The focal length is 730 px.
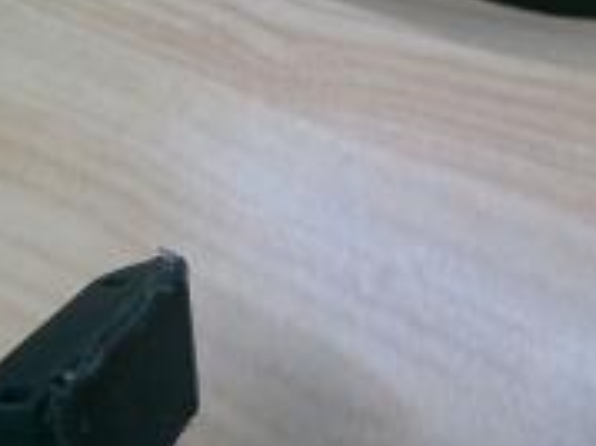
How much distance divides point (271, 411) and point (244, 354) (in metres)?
0.011

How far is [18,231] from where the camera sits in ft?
0.472

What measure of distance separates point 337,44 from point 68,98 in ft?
0.189

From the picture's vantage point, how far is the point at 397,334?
0.393 ft

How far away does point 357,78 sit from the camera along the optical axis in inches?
6.06

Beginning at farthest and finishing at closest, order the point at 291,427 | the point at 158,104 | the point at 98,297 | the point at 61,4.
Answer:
the point at 61,4 → the point at 158,104 → the point at 291,427 → the point at 98,297

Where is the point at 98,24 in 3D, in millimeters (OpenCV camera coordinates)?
(-44, -44, 174)

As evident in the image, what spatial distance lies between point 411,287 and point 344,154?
33 millimetres

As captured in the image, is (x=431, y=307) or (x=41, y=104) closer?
(x=431, y=307)

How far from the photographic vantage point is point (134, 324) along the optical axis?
0.082 meters

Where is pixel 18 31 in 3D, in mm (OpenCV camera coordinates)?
(-61, -42, 176)

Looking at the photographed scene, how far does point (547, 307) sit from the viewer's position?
118 millimetres

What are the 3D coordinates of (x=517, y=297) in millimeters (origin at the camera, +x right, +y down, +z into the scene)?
(38, 13, 120)

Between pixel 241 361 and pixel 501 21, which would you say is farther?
pixel 501 21

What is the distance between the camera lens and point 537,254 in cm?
12.4

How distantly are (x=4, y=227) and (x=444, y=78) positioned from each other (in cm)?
9.0

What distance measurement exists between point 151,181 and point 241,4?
0.168 feet

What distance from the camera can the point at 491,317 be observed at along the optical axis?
0.391 feet

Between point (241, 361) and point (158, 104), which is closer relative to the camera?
point (241, 361)

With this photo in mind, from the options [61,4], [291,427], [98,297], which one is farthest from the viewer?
[61,4]

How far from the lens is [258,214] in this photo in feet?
0.452

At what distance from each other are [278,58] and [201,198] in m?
0.038

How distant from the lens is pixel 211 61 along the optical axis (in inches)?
6.40
